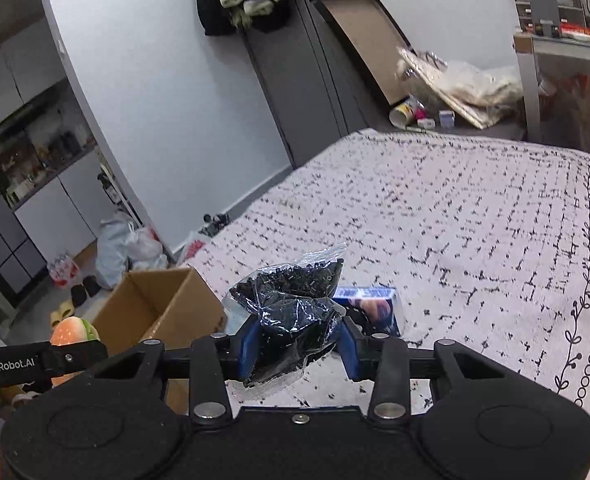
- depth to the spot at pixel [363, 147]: 68.8 cm
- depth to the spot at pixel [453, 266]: 31.6 cm
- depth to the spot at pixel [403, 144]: 62.9 cm
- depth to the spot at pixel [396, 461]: 4.0 cm
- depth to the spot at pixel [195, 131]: 141.0 cm
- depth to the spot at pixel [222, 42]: 135.2 cm
